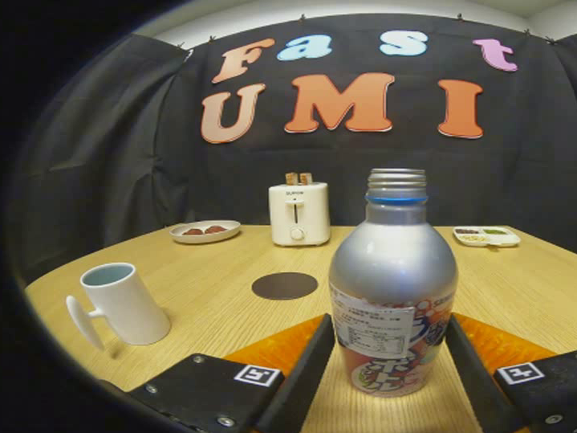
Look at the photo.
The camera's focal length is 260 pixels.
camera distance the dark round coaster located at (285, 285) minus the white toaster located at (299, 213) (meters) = -0.21
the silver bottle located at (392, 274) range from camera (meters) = 0.10
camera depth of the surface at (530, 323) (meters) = 0.16
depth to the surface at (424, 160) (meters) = 0.71
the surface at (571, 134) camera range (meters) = 0.43
